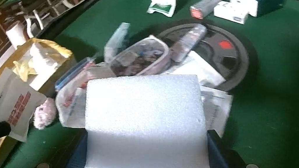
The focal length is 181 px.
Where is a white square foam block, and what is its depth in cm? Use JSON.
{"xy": [144, 123], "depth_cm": 11.2}
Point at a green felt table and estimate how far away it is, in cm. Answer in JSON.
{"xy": [296, 101], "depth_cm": 21.6}
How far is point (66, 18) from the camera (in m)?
0.528
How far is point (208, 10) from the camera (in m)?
0.382
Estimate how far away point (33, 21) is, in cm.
203.6
